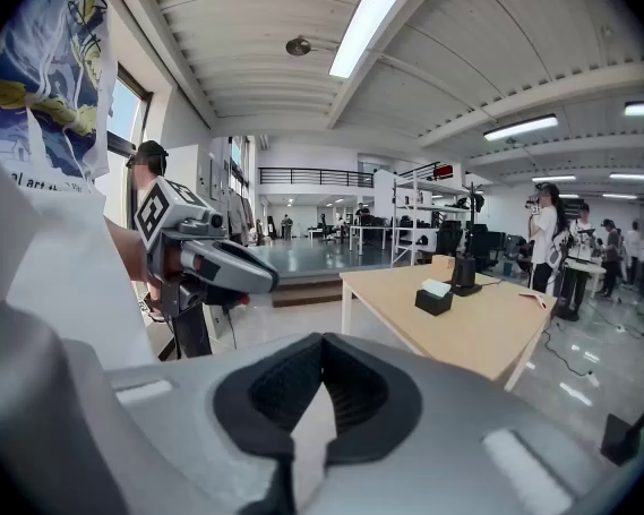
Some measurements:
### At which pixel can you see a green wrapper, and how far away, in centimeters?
I can't find the green wrapper in this picture.

### Any tissue box in view?
Yes

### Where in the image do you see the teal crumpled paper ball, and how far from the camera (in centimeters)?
I don't see any teal crumpled paper ball in this image.

